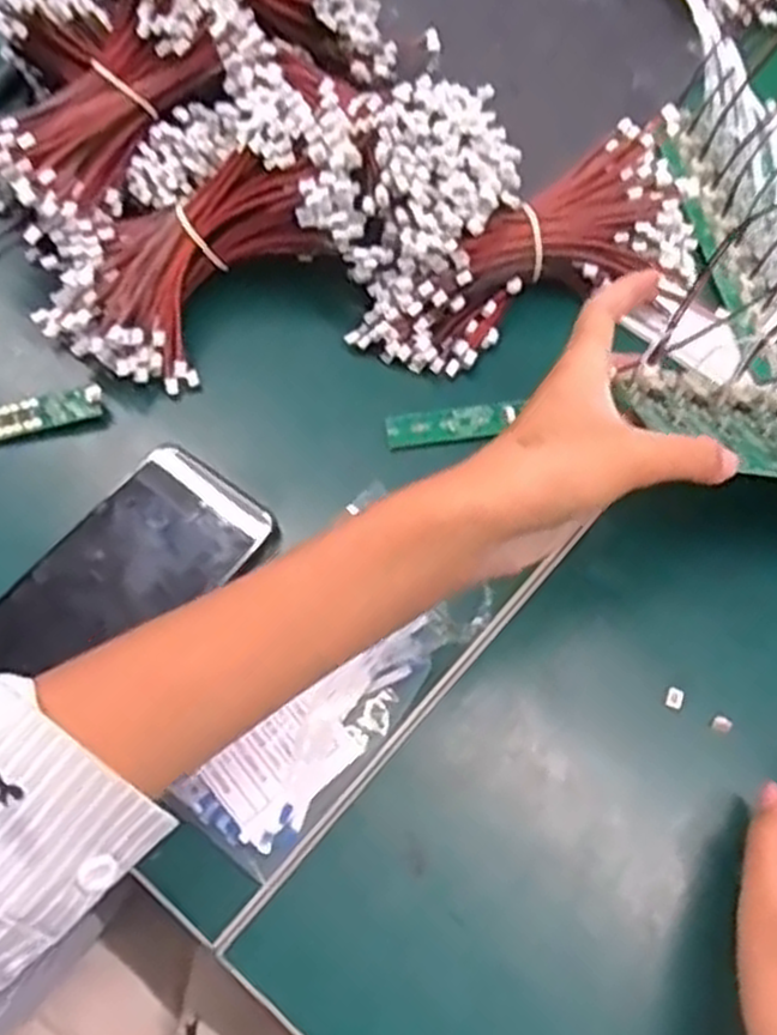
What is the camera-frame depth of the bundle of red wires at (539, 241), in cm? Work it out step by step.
Edges: (345, 338), (684, 215)
True size across the line of sight ≈ 18.7 cm
Apparent size = √((684 - 345)² + (338 - 215)²) = 361 px
Focal length ≈ 930 px
Depth = focal length · true size / apparent size = 930 · 18.7 / 361 = 48.2 cm
